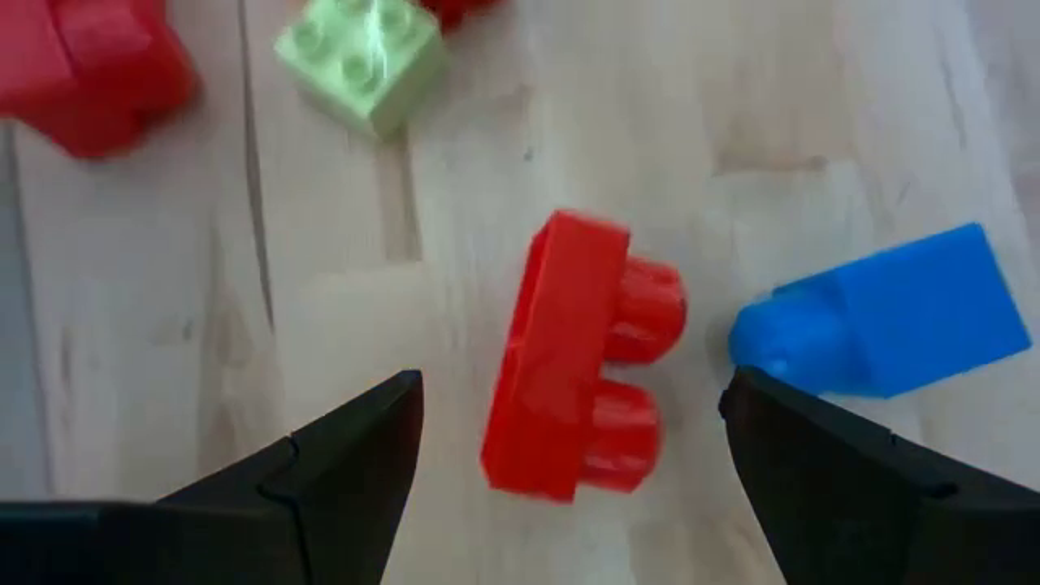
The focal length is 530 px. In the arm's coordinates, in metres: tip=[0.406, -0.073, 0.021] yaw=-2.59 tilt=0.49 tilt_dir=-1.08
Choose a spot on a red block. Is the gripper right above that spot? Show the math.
Red block: at (577, 359)
Going straight down, the gripper lands at: (570, 388)
Offset right in the image ≈ 0.001 m
Offset up in the image ≈ 0.006 m
Image right, in the arm's axes = (cos(yaw), sin(yaw)) = (cos(-2.59), sin(-2.59)) = (-0.852, -0.524)
Image up, in the arm's axes = (-sin(yaw), cos(yaw)) = (0.524, -0.852)
Move = offset right × image right + offset up × image up = 0.001 × (-0.852, -0.524) + 0.006 × (0.524, -0.852) = (0.002, -0.006) m
Goal = tip + move = (0.406, -0.073) + (0.002, -0.006) = (0.408, -0.079) m
Distance to move = √(0.002² + (-0.006)²) = 0.006 m
Lined up (within 0.02 m)? 0.006 < 0.02, so yes
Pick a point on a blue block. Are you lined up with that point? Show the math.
Blue block: at (886, 307)
Going straight down, the gripper lands at: (570, 388)
Offset right in the image ≈ 0.073 m
Offset up in the image ≈ 0.019 m
Image right, in the arm's axes = (cos(yaw), sin(yaw)) = (cos(-2.59), sin(-2.59)) = (-0.852, -0.524)
Image up, in the arm's axes = (-sin(yaw), cos(yaw)) = (0.524, -0.852)
Move = offset right × image right + offset up × image up = 0.073 × (-0.852, -0.524) + 0.019 × (0.524, -0.852) = (-0.052, -0.054) m
Goal = tip + move = (0.406, -0.073) + (-0.052, -0.054) = (0.354, -0.127) m
Distance to move = √((-0.052)² + (-0.054)²) = 0.075 m
Lined up (within 0.02 m)? 0.075 ≥ 0.02, so no
